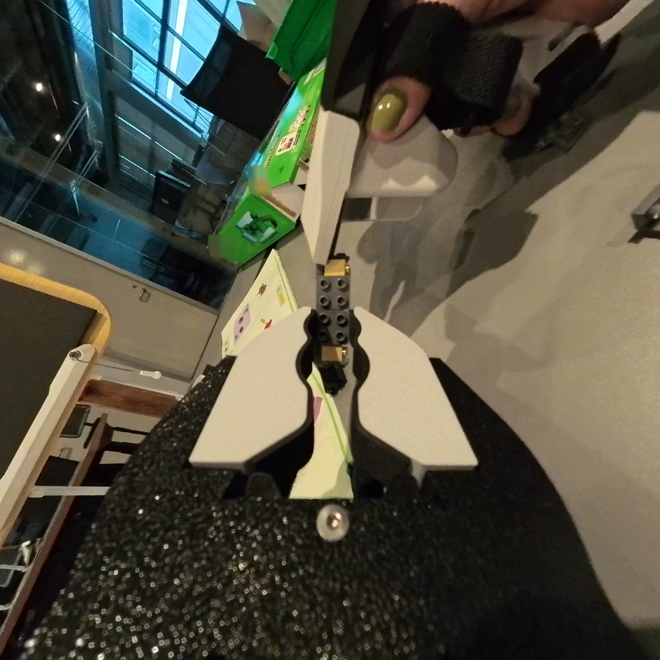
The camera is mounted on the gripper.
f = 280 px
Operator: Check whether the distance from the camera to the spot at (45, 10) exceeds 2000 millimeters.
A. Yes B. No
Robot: A
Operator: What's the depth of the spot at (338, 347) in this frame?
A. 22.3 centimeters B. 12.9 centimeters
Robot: B
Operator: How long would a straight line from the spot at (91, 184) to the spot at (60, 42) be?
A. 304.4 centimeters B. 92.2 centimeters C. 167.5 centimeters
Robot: C
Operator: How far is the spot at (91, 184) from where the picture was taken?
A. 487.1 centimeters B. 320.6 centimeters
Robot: B
